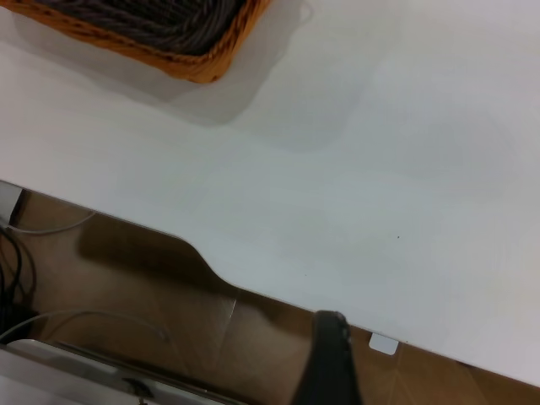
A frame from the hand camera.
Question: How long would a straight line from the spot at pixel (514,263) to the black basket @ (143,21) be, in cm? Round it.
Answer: 37 centimetres

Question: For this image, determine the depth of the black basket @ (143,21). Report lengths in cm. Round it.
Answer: 39 centimetres

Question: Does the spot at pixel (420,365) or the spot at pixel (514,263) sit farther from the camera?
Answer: The spot at pixel (420,365)

